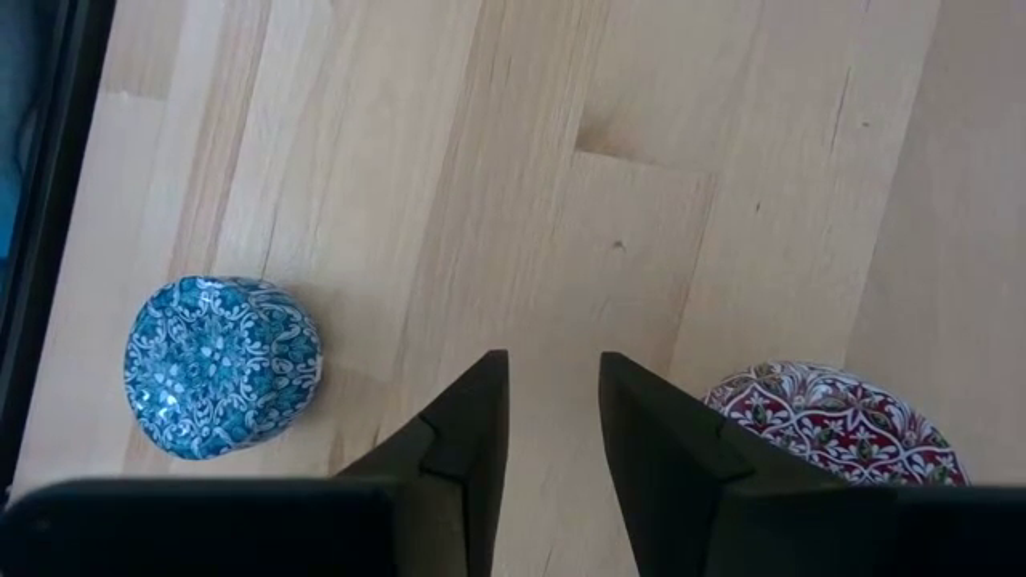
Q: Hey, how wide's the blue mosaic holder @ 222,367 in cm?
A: 6.5 cm
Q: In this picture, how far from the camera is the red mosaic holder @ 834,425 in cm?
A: 11.4 cm
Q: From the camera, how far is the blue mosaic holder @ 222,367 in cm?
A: 16.3 cm
